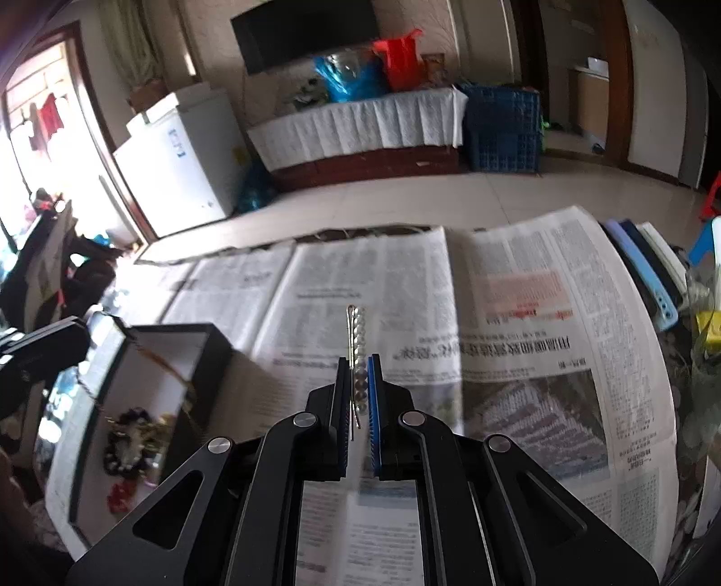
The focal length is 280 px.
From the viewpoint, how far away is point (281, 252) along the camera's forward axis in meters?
0.361

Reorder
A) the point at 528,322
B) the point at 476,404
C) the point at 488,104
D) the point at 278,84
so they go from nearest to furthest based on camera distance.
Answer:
the point at 476,404, the point at 528,322, the point at 488,104, the point at 278,84

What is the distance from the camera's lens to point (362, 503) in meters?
0.145

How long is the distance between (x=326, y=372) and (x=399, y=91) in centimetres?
143.5

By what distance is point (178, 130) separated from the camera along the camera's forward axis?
1.105 metres

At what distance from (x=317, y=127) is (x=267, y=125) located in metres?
0.299

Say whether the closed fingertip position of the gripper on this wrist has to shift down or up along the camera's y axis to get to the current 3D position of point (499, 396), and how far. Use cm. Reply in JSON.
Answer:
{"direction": "down", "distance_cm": 3.5}

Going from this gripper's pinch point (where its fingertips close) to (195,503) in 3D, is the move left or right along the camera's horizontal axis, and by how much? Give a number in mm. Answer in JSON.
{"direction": "left", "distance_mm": 39}

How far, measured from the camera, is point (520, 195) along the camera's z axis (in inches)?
44.99

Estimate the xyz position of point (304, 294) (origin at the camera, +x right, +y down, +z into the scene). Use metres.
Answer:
(-0.060, -0.004, 0.291)

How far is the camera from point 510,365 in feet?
0.622

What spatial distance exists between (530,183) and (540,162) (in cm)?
40.7

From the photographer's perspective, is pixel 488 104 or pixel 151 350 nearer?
pixel 151 350

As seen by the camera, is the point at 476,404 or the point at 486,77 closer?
the point at 476,404

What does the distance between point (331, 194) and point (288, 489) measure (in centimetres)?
155.9

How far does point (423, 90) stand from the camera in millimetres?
1056

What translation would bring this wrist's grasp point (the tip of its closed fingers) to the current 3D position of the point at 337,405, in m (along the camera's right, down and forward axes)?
(-0.009, -0.001, -0.042)

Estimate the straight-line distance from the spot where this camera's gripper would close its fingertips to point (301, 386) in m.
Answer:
0.106

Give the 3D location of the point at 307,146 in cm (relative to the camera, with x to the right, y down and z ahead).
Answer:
(-30.1, -86.0, 138.5)

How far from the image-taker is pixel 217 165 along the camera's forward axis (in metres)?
1.428

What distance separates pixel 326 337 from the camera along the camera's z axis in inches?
9.68

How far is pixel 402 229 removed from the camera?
0.336 metres

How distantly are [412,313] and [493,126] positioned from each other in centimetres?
143.4

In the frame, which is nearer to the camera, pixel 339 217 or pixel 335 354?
pixel 335 354

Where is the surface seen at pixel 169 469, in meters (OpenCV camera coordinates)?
(-0.148, 0.133, 0.146)

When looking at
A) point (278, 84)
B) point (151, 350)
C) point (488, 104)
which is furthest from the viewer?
point (278, 84)

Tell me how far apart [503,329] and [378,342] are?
4.26 inches
